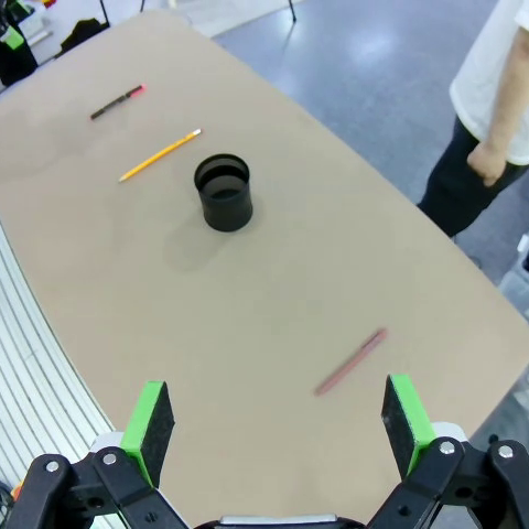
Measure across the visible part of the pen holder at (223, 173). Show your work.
Actual size ≈ 12.1 cm
Opposite edges: (220, 154), (225, 231)
Size in pixels = √((225 − 220)² + (231 − 154)²) = 77 px
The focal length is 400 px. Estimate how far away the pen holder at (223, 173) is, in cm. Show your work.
Depth = focal length × actual size ÷ size in pixels = 400 × 12.1 ÷ 77 = 62.9 cm
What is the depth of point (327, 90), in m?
2.014
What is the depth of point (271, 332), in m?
0.582
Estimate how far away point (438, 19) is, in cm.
233.5
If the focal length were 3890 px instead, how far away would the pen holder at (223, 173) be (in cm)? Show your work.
Depth = focal length × actual size ÷ size in pixels = 3890 × 12.1 ÷ 77 = 611.3 cm
